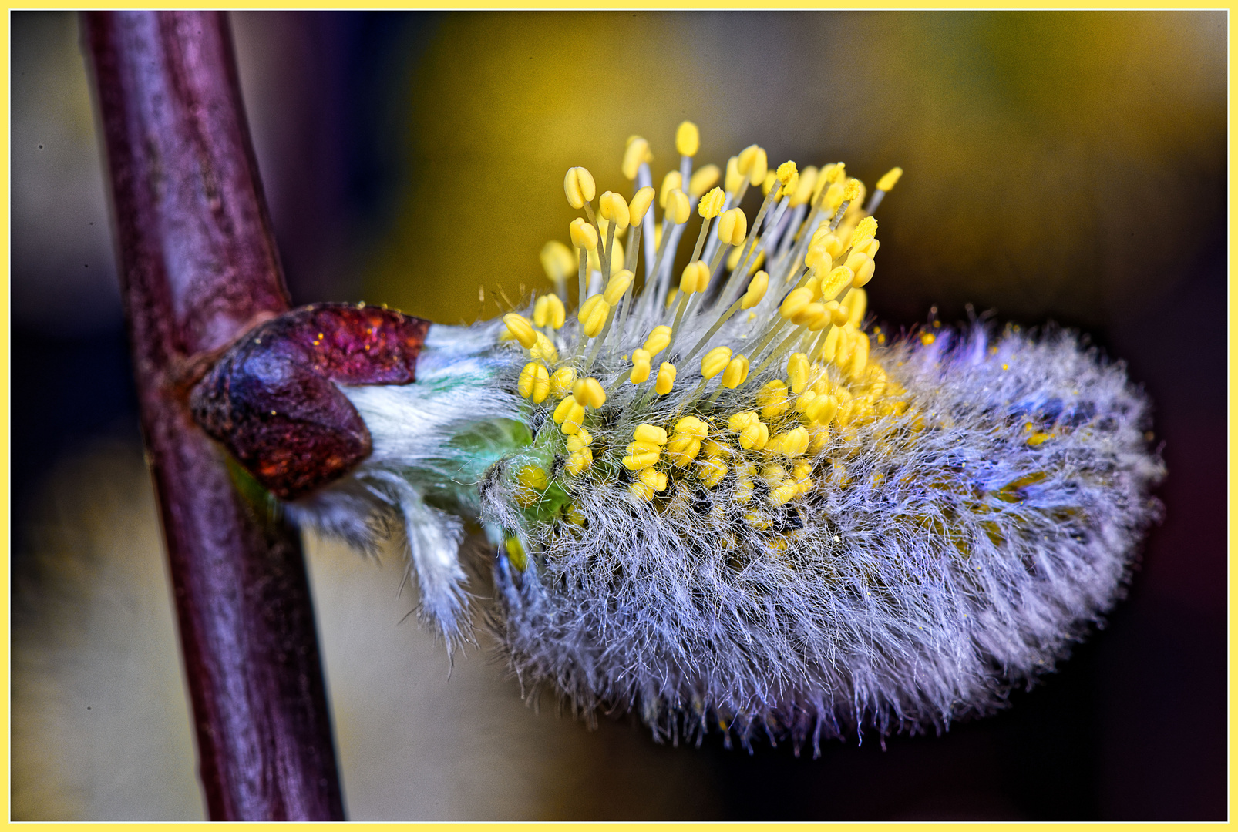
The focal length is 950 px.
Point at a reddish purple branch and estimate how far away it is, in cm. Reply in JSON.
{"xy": [171, 346], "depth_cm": 2.5}
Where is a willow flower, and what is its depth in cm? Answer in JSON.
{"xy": [755, 472], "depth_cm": 2.2}
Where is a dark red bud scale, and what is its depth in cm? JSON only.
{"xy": [304, 390], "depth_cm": 2.2}
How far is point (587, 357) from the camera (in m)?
0.023
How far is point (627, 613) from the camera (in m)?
0.022
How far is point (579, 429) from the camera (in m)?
0.022
